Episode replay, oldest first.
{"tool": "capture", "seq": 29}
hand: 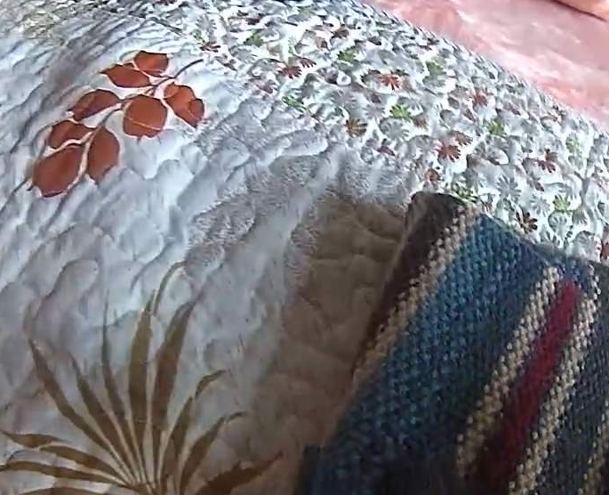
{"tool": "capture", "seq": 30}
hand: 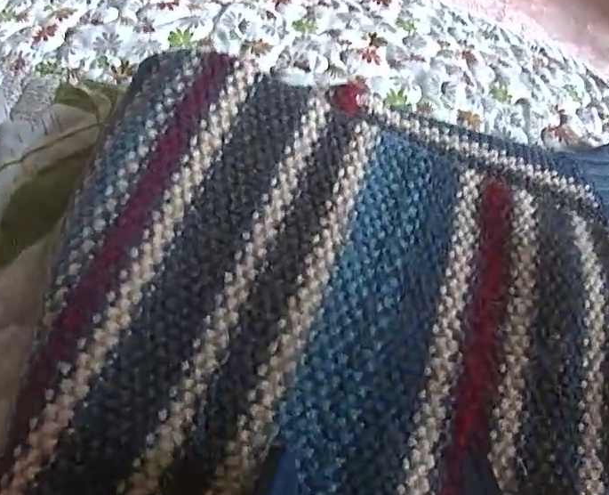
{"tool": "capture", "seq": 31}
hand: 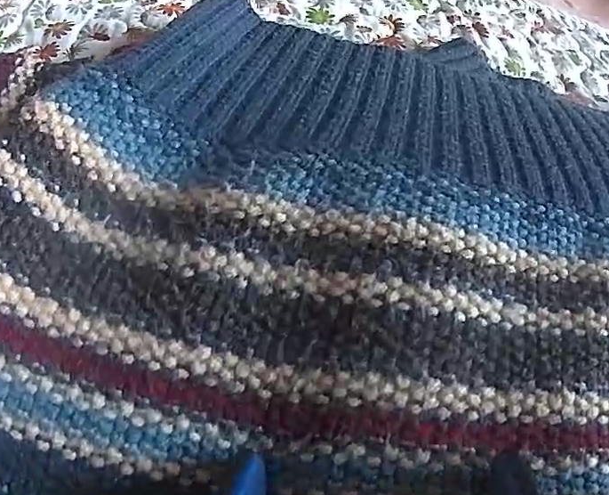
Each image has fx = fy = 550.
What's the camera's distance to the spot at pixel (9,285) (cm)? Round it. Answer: 12 cm
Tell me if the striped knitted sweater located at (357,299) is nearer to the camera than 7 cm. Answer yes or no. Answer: No
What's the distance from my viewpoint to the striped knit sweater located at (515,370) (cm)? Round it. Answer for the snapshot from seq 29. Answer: 18 cm
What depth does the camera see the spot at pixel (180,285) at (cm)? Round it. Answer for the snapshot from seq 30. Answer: 14 cm
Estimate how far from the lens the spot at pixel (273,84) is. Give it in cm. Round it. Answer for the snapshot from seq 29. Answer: 29 cm
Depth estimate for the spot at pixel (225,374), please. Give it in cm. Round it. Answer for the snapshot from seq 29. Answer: 18 cm
